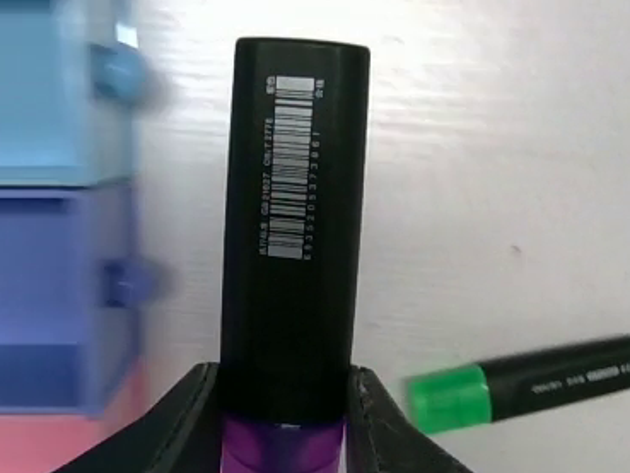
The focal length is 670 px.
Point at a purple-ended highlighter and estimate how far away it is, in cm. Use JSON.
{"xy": [297, 91], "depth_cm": 11.4}
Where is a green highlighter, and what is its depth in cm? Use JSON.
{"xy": [480, 393], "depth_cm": 28.5}
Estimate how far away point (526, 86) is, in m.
0.273
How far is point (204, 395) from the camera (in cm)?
12.3
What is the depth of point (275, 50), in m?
0.113
